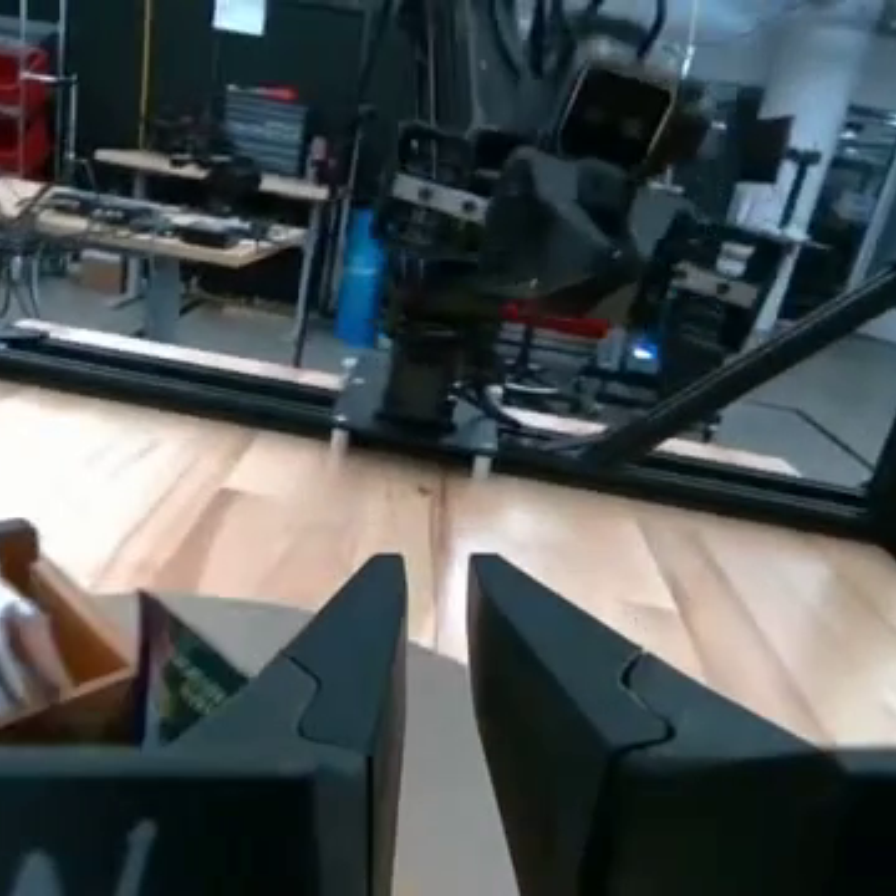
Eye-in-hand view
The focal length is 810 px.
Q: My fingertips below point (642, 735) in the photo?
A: nope
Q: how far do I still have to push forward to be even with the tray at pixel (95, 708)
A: roughly 10.3 cm
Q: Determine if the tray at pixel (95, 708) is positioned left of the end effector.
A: yep
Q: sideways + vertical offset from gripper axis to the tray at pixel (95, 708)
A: left: 9.1 cm / down: 9.8 cm
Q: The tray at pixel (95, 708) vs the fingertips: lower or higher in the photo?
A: lower
